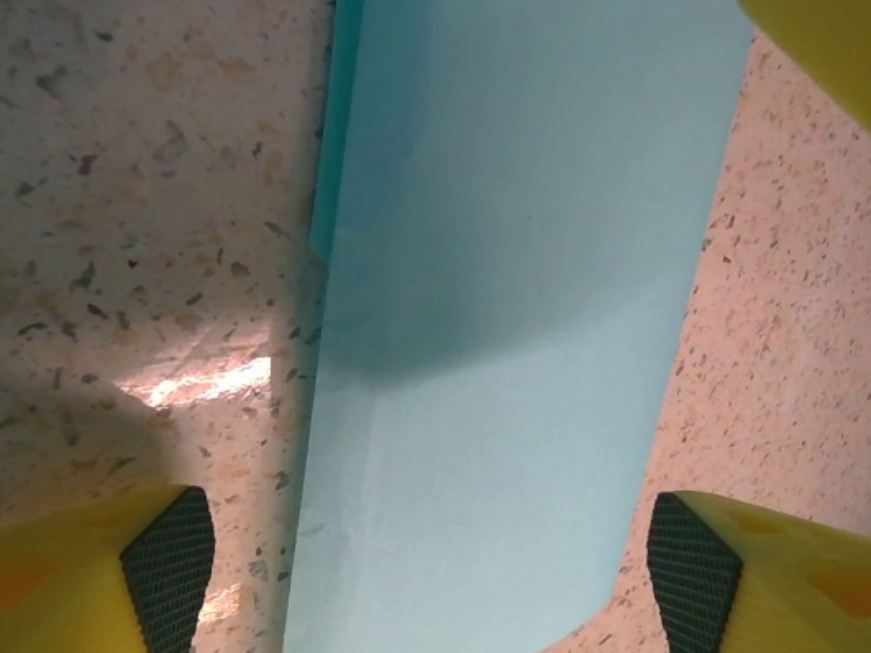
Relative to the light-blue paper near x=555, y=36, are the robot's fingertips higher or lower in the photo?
In the photo, the robot's fingertips appear lower than the light-blue paper near x=555, y=36.
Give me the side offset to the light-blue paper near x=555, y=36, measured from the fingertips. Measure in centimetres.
It's 2.0 centimetres right.
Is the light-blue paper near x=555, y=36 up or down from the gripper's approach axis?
It's up in the gripper's frame.
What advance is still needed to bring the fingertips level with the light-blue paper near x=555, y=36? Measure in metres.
Around 0.046 metres to go.
